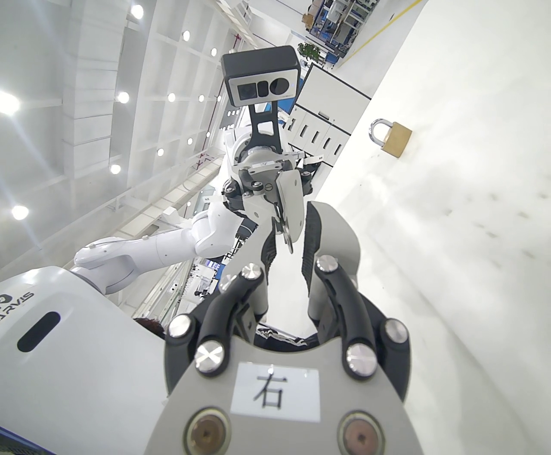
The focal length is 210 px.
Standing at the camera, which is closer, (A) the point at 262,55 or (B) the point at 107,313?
(A) the point at 262,55

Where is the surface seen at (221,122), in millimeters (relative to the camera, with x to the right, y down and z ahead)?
(-1536, -2705, 5953)

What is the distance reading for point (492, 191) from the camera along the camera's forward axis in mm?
145

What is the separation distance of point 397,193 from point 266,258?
0.745ft

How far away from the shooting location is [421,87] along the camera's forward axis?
0.299 m

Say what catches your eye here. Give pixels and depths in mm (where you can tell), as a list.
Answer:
- small silver key [288,239]
- brass padlock [394,138]: 286 mm

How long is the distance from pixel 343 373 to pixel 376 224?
252mm

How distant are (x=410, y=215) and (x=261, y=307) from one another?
0.206m

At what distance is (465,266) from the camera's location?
0.144m

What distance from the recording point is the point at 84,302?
36.9 cm

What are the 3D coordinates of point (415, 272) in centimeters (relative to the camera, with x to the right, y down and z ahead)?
(12.9, 5.2, 18.4)

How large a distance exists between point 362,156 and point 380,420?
0.427 m

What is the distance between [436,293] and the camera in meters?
0.157

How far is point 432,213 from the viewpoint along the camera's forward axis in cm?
19.3

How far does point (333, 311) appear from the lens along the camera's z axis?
0.239 feet

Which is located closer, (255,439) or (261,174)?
(255,439)

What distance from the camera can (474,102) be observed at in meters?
0.192

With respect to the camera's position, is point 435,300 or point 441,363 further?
point 435,300
